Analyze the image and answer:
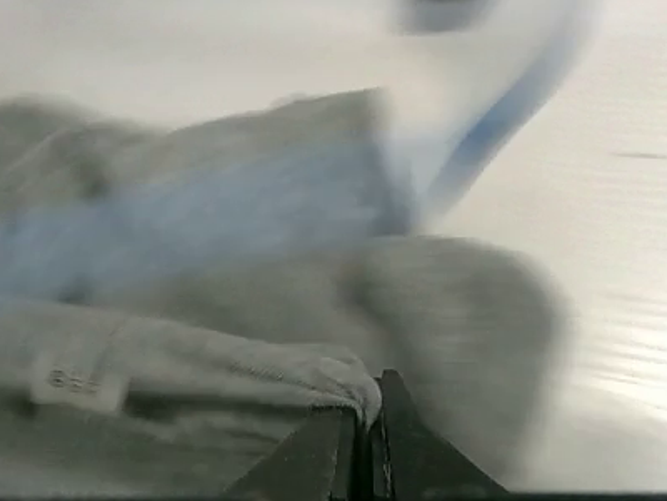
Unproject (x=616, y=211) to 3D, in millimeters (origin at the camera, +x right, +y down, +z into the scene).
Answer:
(85, -12, 192)

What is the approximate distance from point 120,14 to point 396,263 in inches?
7.48

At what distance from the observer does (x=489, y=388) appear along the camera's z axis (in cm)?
18.5

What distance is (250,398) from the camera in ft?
0.539

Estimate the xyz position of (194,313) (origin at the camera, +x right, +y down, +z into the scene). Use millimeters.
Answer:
(-45, 20, 215)

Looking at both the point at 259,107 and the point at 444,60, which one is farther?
the point at 259,107

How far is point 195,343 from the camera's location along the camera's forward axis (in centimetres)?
17.8

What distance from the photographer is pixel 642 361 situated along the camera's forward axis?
6.99 inches

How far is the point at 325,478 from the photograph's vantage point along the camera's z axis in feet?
0.275

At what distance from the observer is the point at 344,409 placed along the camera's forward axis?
11.4cm

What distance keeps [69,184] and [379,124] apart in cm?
11.9

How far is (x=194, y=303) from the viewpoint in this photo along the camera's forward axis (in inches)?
8.51

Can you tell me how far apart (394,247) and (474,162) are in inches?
1.57

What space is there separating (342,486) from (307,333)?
0.398 ft

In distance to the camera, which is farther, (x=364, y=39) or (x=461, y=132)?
(x=364, y=39)

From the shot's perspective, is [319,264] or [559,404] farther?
[319,264]

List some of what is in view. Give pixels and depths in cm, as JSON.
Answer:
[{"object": "blurred blue bar", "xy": [514, 111], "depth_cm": 21.4}]

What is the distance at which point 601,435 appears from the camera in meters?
0.177
